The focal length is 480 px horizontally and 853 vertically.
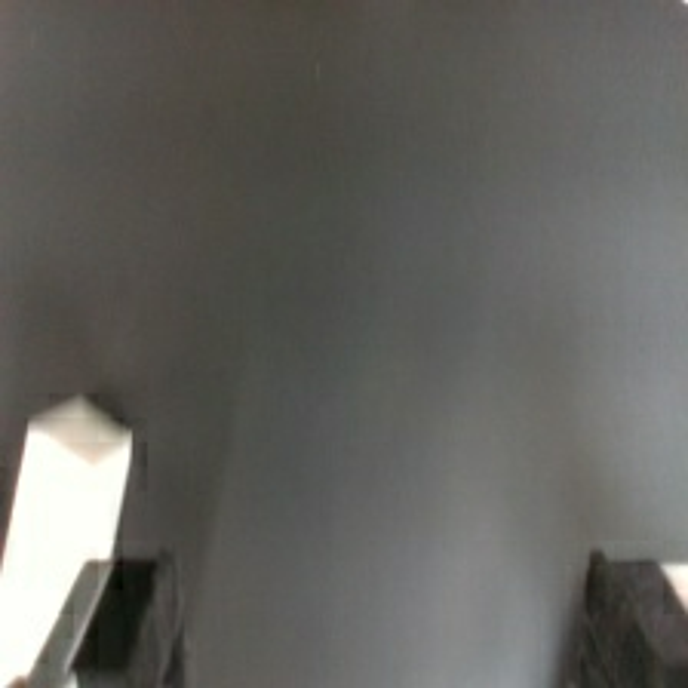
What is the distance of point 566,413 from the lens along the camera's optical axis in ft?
0.59

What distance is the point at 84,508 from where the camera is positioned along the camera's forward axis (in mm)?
177

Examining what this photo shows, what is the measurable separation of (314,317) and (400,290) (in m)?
0.03

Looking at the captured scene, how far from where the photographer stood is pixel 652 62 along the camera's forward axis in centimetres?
17.5

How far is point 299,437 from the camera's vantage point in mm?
179

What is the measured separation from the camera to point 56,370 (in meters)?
0.18

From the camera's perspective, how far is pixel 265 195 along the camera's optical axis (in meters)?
0.17

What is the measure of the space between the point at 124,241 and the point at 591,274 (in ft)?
0.55

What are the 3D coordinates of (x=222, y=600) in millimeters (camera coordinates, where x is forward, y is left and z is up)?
(180, 47, -55)

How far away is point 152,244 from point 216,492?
0.06m

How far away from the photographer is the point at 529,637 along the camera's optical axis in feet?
0.60

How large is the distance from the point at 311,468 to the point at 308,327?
0.03 metres

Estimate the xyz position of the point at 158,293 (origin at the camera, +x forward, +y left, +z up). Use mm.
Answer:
(176, 69, 9)

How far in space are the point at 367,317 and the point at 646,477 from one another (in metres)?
0.11

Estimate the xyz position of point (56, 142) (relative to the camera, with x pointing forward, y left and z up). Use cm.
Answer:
(17.1, 10.2, 3.9)

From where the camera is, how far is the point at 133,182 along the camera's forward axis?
17.3cm

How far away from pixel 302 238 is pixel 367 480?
56mm

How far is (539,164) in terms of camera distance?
17.3cm
